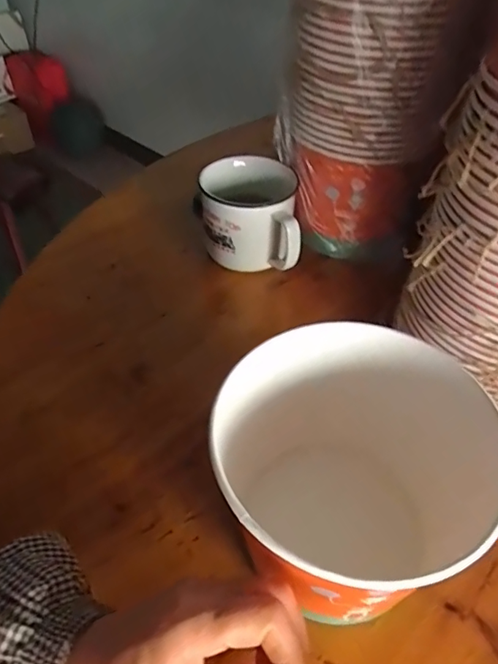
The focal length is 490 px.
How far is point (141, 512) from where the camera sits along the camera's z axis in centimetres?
37.4

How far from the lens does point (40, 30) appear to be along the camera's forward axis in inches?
83.60

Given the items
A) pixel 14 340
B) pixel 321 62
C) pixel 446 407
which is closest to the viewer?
pixel 446 407

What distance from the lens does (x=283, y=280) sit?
1.830 ft

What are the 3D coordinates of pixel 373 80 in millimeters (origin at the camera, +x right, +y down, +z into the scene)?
(108, -217, 424)

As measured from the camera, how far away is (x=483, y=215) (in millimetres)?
330

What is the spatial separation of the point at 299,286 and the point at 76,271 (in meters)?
0.255

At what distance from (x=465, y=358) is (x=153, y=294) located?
323mm

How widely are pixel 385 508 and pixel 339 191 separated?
31.7 centimetres

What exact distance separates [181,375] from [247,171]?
0.807 ft

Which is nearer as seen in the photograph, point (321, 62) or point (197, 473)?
point (197, 473)

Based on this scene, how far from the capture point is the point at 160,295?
545mm

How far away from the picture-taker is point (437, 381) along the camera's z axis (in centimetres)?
32.8

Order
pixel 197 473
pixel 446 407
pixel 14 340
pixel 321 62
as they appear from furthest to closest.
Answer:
pixel 14 340 > pixel 321 62 > pixel 197 473 > pixel 446 407

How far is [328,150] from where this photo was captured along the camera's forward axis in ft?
1.604

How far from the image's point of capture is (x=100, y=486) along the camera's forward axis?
390 millimetres

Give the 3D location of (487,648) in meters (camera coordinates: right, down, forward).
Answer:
(0.154, 0.204, 0.317)

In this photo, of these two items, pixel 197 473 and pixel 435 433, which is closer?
pixel 435 433

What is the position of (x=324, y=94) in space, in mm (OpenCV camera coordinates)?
(70, -221, 456)

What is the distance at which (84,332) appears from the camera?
499 millimetres

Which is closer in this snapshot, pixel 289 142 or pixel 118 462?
pixel 118 462

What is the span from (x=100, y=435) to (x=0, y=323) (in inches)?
7.51

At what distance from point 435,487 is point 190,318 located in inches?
11.63
